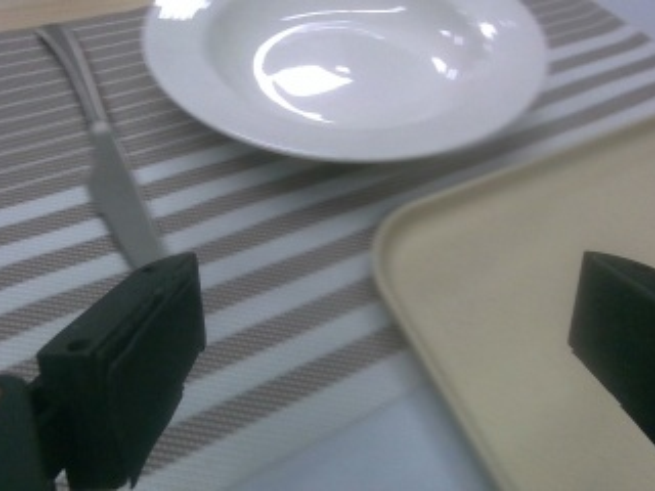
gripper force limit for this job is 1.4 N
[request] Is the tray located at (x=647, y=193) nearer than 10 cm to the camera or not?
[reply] nope
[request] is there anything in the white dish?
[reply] no, the white dish is empty.
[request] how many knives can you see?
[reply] just one
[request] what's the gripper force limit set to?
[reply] 1.4 N
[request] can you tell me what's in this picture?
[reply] a white dish and a knife sit on a brown and white striped mat next to a beige tray, with dark gripper fingers at the sides.
